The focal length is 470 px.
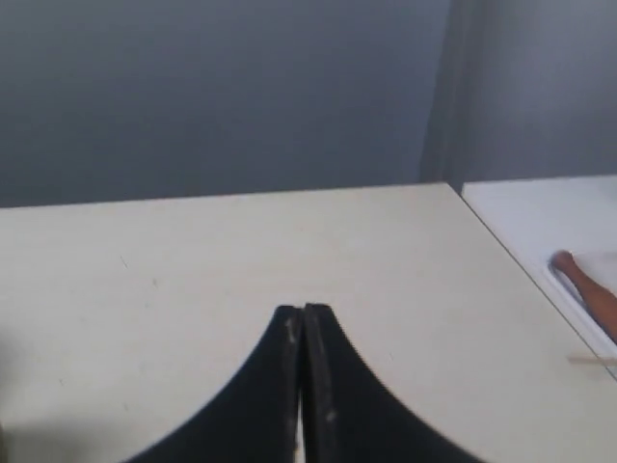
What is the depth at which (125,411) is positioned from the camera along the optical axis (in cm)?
41.1

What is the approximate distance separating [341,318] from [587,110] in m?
0.69

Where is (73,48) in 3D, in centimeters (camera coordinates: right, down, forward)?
(-37.8, -26.4, 77.7)

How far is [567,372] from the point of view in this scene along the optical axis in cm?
46.3

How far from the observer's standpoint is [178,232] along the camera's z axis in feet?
2.06

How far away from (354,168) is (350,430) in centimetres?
97.2

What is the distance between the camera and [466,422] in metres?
0.41

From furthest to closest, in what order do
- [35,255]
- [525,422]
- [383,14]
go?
1. [383,14]
2. [35,255]
3. [525,422]

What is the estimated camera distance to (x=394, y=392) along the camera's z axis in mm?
437

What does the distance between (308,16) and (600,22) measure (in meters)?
0.50

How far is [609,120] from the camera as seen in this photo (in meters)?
0.89

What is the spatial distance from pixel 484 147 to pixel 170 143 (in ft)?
2.13

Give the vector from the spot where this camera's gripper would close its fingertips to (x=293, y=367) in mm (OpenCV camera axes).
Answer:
(-2, -4, -34)

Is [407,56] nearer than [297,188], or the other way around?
[407,56]

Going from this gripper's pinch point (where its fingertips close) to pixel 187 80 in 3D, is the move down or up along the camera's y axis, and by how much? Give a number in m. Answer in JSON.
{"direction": "up", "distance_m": 0.263}

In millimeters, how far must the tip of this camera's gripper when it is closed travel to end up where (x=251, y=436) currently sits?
56

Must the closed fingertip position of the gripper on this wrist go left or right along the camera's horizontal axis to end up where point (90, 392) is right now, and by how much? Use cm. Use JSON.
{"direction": "left", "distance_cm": 19.2}

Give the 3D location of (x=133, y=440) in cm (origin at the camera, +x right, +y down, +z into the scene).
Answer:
(-14.1, 18.6, 39.0)

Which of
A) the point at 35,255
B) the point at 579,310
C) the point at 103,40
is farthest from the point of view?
the point at 103,40

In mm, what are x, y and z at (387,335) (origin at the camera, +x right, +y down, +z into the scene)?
(83, 128, 494)

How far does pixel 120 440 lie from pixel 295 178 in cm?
67.5

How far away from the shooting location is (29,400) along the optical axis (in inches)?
16.41

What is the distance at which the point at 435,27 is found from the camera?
2.946 feet

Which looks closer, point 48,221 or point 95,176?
point 48,221

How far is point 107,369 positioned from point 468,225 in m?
0.48

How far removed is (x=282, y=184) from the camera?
1.00m

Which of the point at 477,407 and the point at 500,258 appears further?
the point at 500,258
